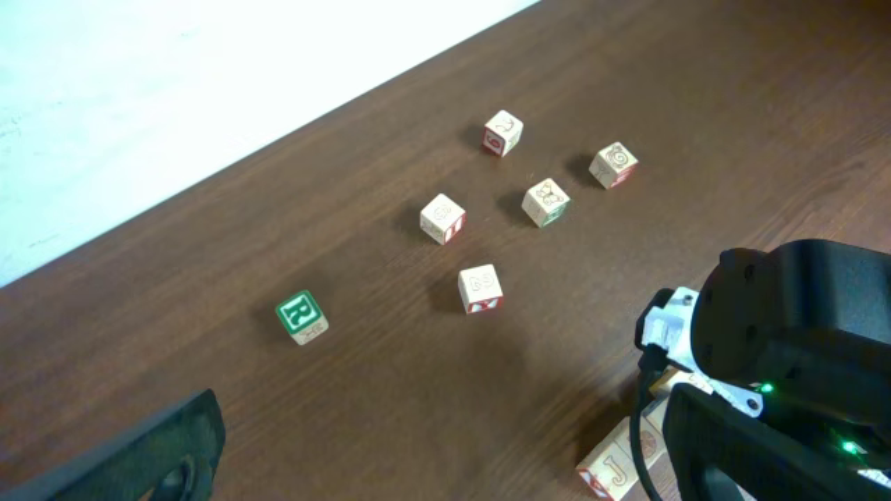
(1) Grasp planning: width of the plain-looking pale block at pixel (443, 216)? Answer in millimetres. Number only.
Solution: 38
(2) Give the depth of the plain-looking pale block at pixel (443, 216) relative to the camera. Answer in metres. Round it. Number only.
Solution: 0.42
